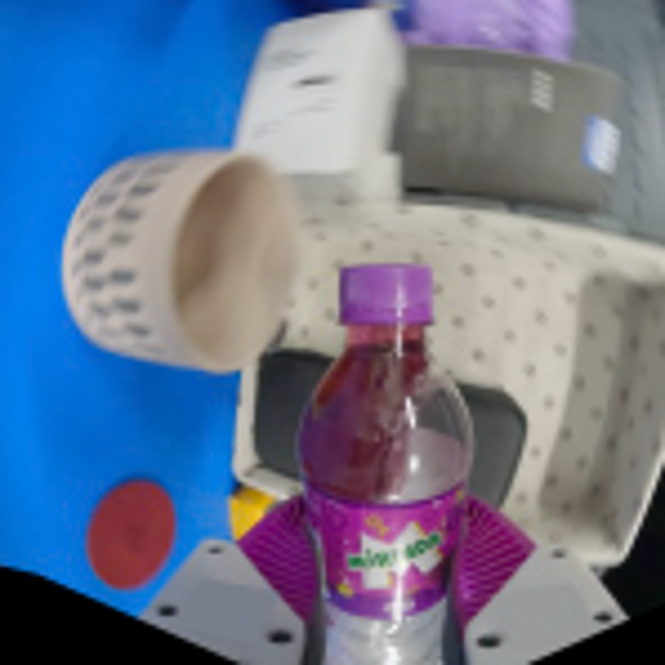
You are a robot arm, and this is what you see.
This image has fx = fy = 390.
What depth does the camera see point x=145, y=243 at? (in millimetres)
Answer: Maybe 125 millimetres.
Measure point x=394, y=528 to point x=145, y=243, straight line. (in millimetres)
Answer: Just about 123 millimetres.
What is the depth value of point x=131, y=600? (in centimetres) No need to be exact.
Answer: Looks like 20 centimetres.
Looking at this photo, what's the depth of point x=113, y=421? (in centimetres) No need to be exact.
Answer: Looks like 21 centimetres.
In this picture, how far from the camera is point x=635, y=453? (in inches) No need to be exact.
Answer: Approximately 9 inches.
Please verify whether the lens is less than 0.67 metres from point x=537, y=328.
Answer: Yes
